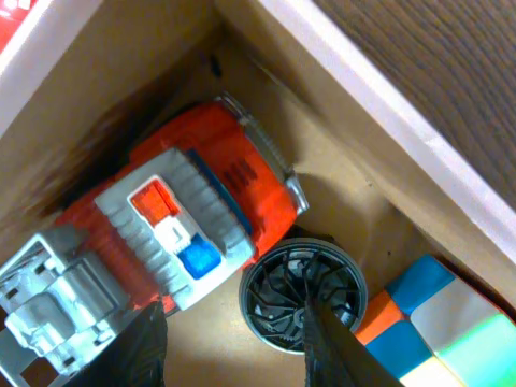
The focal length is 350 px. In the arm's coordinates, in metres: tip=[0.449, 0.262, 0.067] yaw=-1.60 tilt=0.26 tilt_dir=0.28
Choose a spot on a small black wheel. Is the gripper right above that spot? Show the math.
Small black wheel: pixel (307, 264)
Spot straight below the gripper: (237, 238)
Error right in the image ≈ 0.029 m
Error up in the image ≈ -0.001 m
Image right, in the arm's axes = (cos(yaw), sin(yaw)) = (cos(-1.60), sin(-1.60)) = (-0.029, -1.000)
Image up, in the arm's axes = (-sin(yaw), cos(yaw)) = (1.000, -0.029)
Move = error right × image right + error up × image up = 0.029 × (-0.029, -1.000) + (-0.001) × (1.000, -0.029) = (-0.002, -0.029) m
Target = tip + move = (0.449, 0.262) + (-0.002, -0.029) = (0.447, 0.233) m
Distance to move = √((-0.002)² + (-0.029)²) = 0.029 m
Lined up (within 0.02 m)? 0.029 ≥ 0.02, so no
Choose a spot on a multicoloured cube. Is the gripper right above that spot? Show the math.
Multicoloured cube: pixel (444, 340)
Spot straight below the gripper: (237, 238)
Error right in the image ≈ 0.073 m
Error up in the image ≈ -0.018 m
Image right, in the arm's axes = (cos(yaw), sin(yaw)) = (cos(-1.60), sin(-1.60)) = (-0.029, -1.000)
Image up, in the arm's axes = (-sin(yaw), cos(yaw)) = (1.000, -0.029)
Move = error right × image right + error up × image up = 0.073 × (-0.029, -1.000) + (-0.018) × (1.000, -0.029) = (-0.020, -0.072) m
Target = tip + move = (0.449, 0.262) + (-0.020, -0.072) = (0.429, 0.190) m
Distance to move = √((-0.020)² + (-0.072)²) = 0.075 m
Lined up (within 0.02 m)? 0.075 ≥ 0.02, so no
